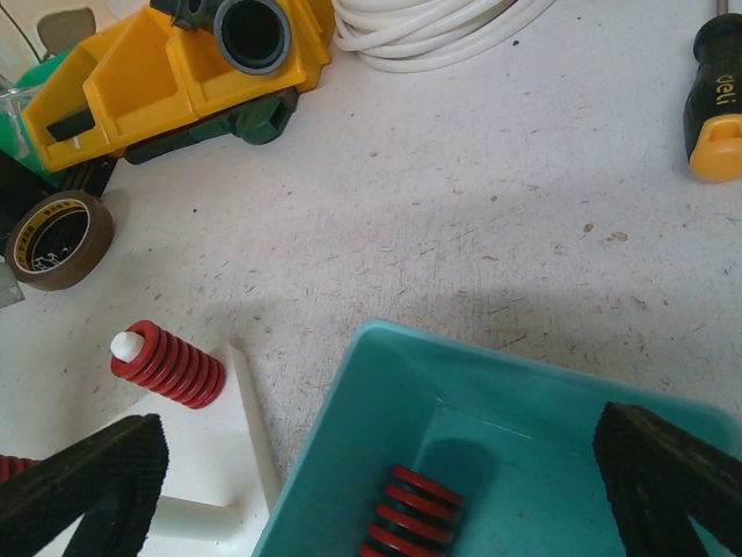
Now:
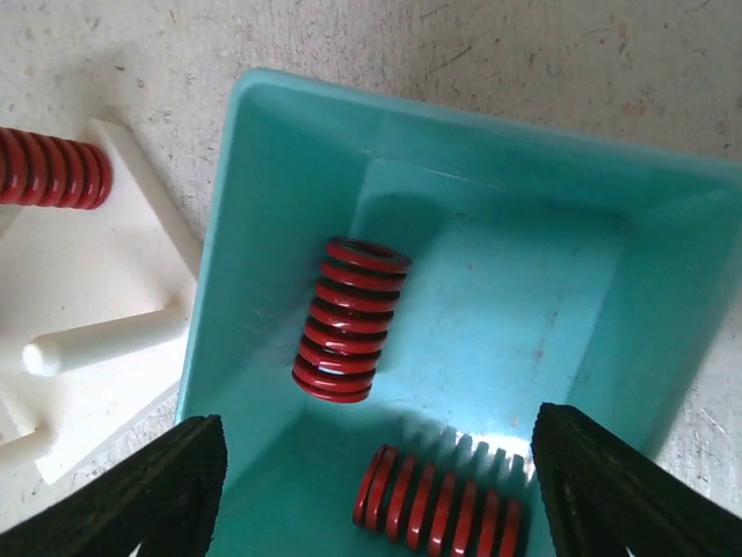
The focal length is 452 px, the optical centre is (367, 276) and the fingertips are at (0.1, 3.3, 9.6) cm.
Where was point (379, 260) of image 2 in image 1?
[438, 487]
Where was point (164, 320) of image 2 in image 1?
[219, 517]
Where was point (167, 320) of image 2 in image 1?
[222, 518]
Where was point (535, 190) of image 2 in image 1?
[578, 447]
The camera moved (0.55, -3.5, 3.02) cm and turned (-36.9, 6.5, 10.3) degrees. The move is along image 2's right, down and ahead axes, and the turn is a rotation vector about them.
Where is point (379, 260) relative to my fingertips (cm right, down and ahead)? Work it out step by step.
Match in image 1: (438, 487)
Lens distortion: small
Without the rotation = (438, 487) rotated by (36.9, -6.5, -10.3) degrees = (390, 171)
Parallax in y = 171 - 260 = -89 px
Pixels from centre = 171 - 276 = -105 px
Depth = (focal length × move down - pixels from centre × move ahead) / parallax = (452 × (-3.5) - (-105) × 3.02) / (-89) = (-1582 - (-317.1)) / (-89) = -1264.9 / (-89) = 14.2 cm
Right of the camera = (x - centre x) × depth / focal length = (379 - 367) × 14.2 / 452 = 0.4 cm
Down from the camera = (y - centre y) × depth / focal length = (260 - 276) × 14.2 / 452 = -0.5 cm
From the fingertips = (right, down, depth) - fingertips = (0.4, -0.5, 14.2) - (0.1, 3.3, 9.6) = (0.3, -3.8, 4.6) cm
Between the fingers? no
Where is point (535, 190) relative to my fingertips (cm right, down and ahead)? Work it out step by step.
Match in image 1: (578, 447)
Lens distortion: small
Without the rotation = (578, 447) rotated by (36.9, -6.5, -10.3) degrees = (516, 111)
Parallax in y = 111 - 190 = -79 px
Pixels from centre = 111 - 276 = -165 px
Depth = (focal length × move down - pixels from centre × move ahead) / parallax = (452 × (-3.5) - (-165) × 3.02) / (-79) = (-1582 - (-498.3)) / (-79) = -1083.7 / (-79) = 13.7 cm
Right of the camera = (x - centre x) × depth / focal length = (535 - 367) × 13.7 / 452 = 5.1 cm
Down from the camera = (y - centre y) × depth / focal length = (190 - 276) × 13.7 / 452 = -2.6 cm
From the fingertips = (right, down, depth) - fingertips = (5.1, -2.6, 13.7) - (0.1, 3.3, 9.6) = (5.0, -5.9, 4.1) cm
Between the fingers? no
